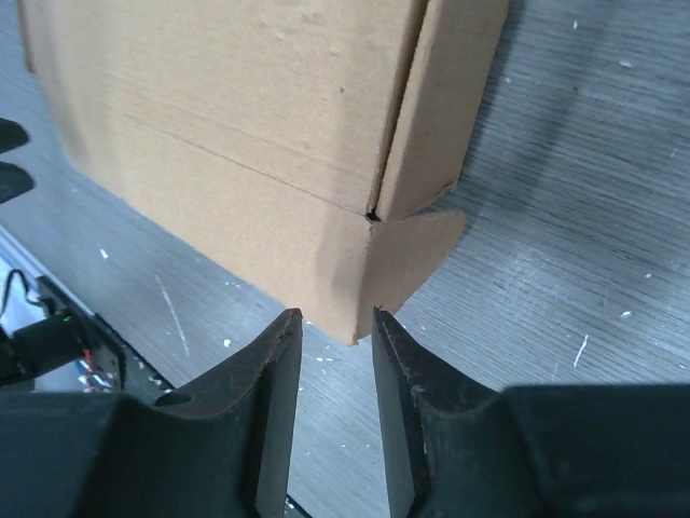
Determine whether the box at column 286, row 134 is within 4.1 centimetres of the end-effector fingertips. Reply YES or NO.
NO
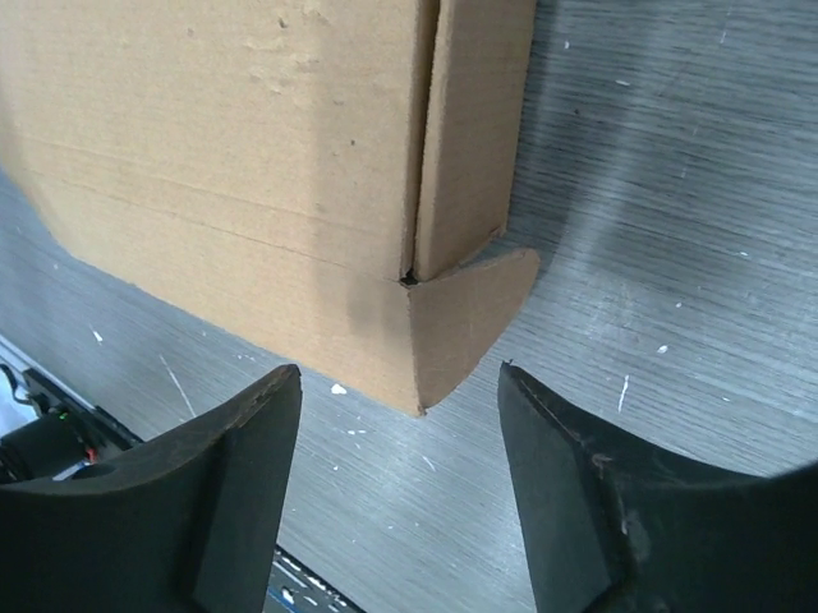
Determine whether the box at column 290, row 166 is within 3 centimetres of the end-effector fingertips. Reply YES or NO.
NO
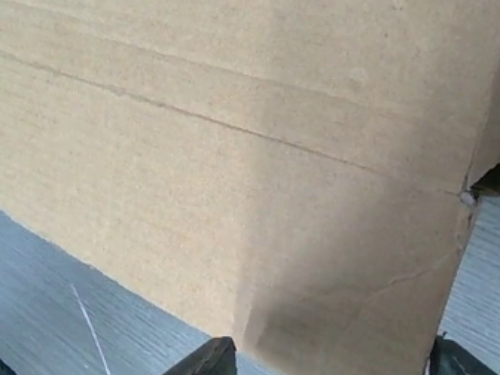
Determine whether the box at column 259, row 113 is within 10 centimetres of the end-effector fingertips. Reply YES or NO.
YES
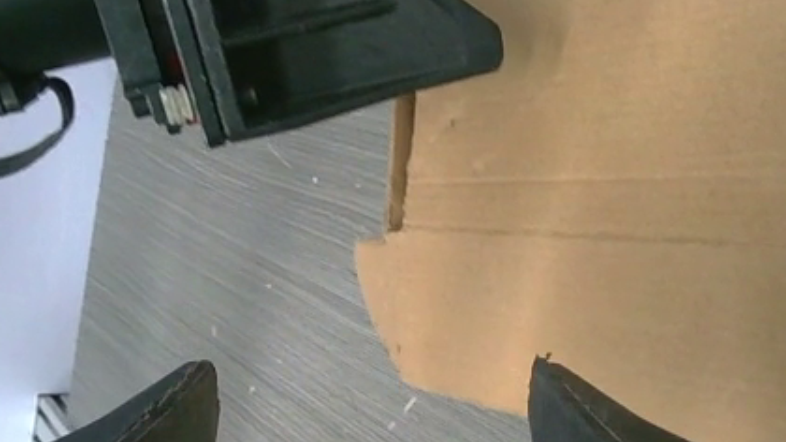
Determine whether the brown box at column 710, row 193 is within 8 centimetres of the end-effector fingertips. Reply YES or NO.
NO
